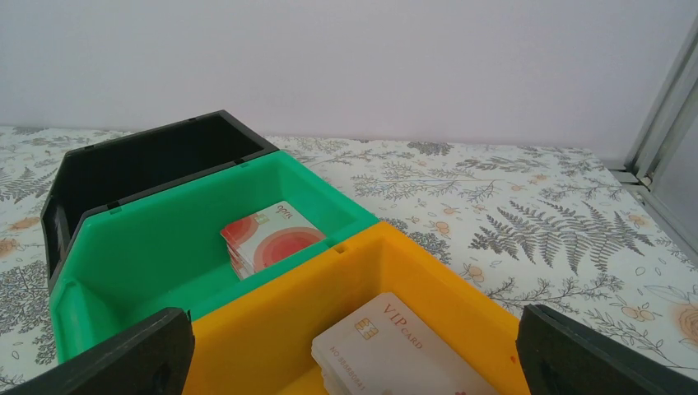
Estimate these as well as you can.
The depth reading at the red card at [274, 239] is 25.7 cm.
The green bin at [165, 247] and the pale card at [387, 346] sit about 17.0 cm from each other.
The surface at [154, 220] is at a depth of 23.6 cm.
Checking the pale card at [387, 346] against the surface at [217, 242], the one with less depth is the pale card at [387, 346].
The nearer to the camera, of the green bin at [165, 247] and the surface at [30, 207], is the green bin at [165, 247].
